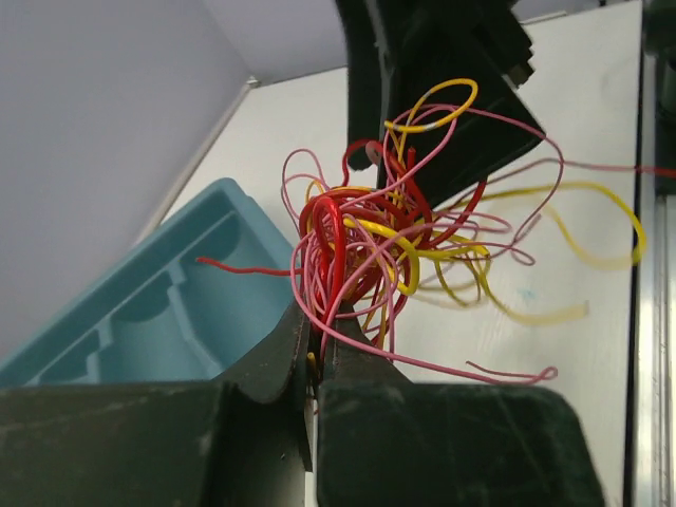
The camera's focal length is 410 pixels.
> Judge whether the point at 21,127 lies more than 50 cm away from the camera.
Yes.
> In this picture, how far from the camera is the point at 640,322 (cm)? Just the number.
31.9
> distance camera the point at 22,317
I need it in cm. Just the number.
61.1
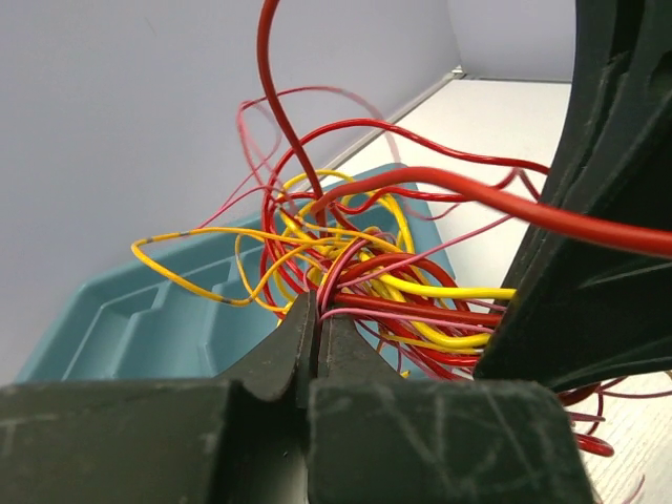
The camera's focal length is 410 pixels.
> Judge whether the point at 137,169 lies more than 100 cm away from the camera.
No.
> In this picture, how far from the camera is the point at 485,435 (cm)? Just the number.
3.2
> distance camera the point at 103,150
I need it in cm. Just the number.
56.9
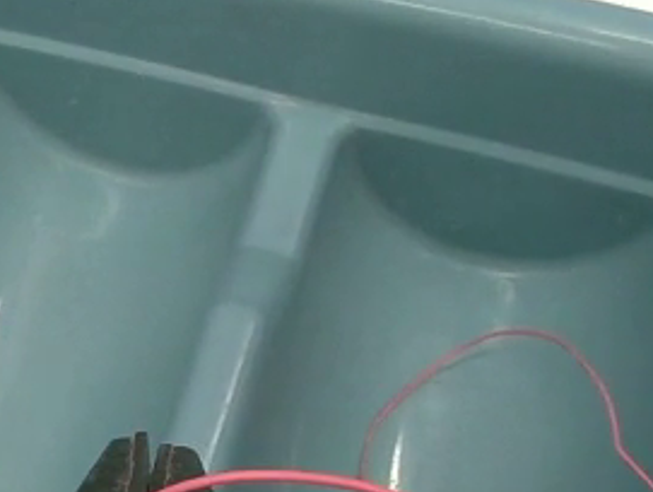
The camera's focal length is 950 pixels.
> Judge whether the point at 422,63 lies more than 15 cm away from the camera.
Yes.
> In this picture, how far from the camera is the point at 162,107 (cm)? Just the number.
29.3
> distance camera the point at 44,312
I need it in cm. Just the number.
29.0
